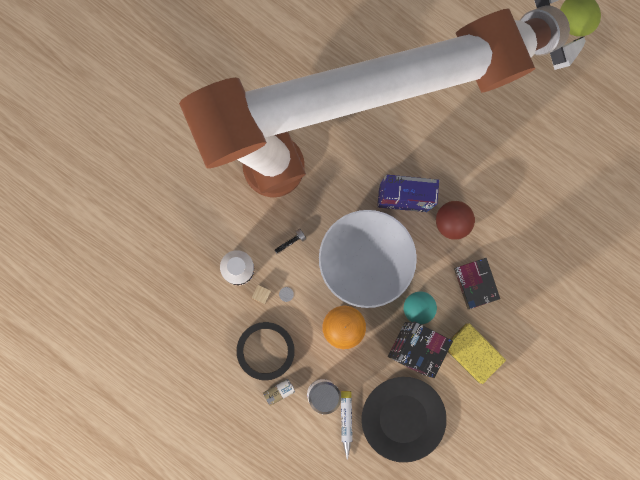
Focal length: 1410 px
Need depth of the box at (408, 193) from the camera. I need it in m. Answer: 2.28 m
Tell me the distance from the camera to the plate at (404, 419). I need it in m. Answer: 2.41 m
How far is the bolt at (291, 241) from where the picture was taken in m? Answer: 2.42 m
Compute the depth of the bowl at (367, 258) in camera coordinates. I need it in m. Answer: 2.43 m
